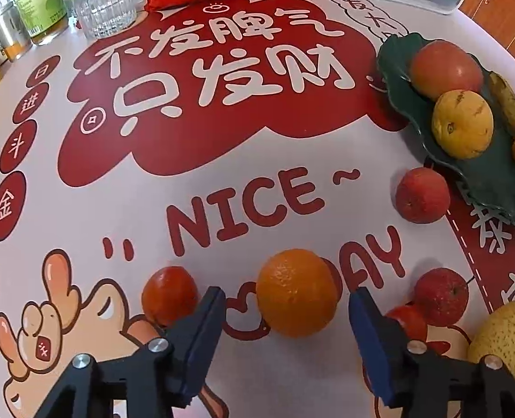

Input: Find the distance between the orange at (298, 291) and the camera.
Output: 10.5 cm
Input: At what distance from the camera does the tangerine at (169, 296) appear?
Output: 11.6 cm
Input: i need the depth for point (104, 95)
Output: 20.2 cm
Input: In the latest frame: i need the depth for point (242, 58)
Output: 22.0 cm
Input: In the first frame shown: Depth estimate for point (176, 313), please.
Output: 11.5 cm
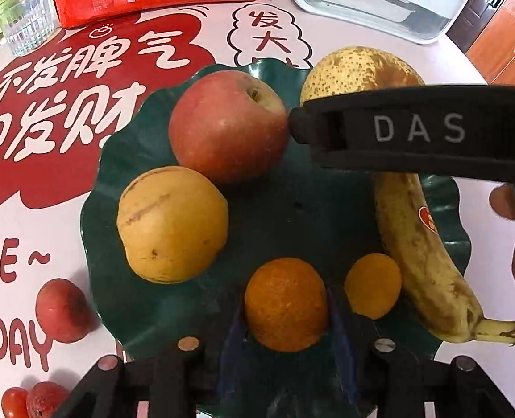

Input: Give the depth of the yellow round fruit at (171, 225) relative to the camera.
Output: 10.2 cm
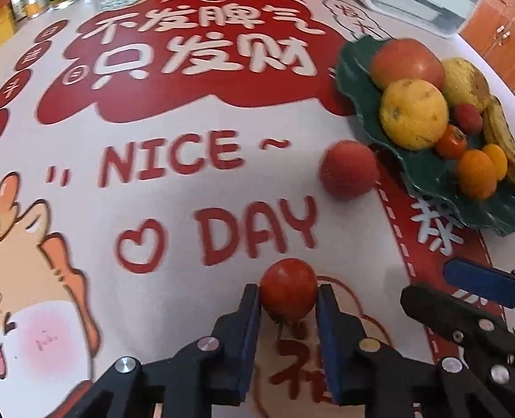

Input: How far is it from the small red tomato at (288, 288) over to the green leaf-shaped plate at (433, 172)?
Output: 15.3 cm
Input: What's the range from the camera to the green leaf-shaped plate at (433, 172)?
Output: 17.8 cm
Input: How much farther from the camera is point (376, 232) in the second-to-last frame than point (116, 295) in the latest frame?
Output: 4.0 cm
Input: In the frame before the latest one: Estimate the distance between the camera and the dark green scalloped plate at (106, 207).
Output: 13.3 cm
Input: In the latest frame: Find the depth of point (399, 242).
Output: 15.5 cm
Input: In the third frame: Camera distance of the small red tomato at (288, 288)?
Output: 10.8 cm
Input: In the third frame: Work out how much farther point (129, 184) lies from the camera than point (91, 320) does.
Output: 3.7 cm
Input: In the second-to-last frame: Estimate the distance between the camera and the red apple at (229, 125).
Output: 12.2 cm
